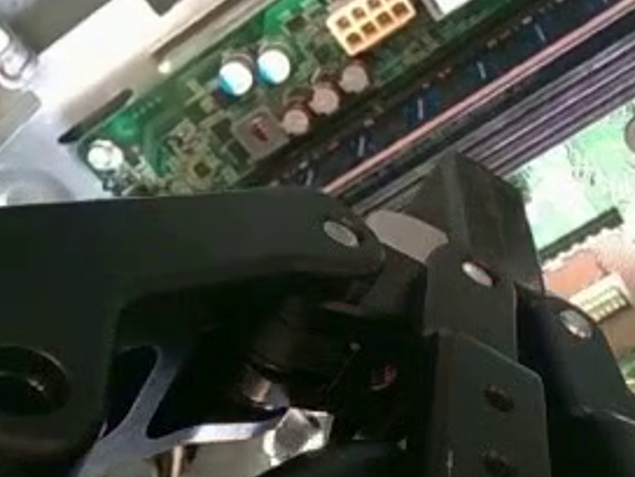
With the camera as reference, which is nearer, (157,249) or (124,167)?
(157,249)

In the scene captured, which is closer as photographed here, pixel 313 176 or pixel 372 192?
pixel 313 176

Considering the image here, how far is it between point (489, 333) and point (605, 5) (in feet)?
0.337

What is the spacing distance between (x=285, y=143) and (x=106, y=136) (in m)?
0.046

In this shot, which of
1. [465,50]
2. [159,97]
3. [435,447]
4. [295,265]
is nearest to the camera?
[435,447]

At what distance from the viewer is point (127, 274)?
89 mm

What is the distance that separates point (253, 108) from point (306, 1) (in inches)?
1.19

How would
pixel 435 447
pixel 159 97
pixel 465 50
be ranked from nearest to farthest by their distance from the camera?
pixel 435 447
pixel 465 50
pixel 159 97

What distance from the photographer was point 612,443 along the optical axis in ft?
0.301

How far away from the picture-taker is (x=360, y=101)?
0.731 feet

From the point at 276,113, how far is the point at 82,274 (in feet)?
0.481

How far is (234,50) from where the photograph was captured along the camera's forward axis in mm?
224

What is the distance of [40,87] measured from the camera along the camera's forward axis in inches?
9.47

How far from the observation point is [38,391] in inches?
2.95

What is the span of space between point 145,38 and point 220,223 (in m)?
0.143

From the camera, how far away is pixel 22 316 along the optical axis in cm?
7.8

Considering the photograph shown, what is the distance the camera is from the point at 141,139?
9.47 inches

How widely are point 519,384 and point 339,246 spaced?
29 millimetres

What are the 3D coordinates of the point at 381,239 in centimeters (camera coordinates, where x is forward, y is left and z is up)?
(12.8, -0.9, 0.0)

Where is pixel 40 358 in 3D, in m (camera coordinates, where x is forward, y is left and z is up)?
(0.076, 0.021, -0.009)

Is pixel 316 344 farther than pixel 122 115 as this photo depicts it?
No

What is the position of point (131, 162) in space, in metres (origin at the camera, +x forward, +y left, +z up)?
(0.244, 0.047, 0.020)

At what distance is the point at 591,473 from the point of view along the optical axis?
0.092 m
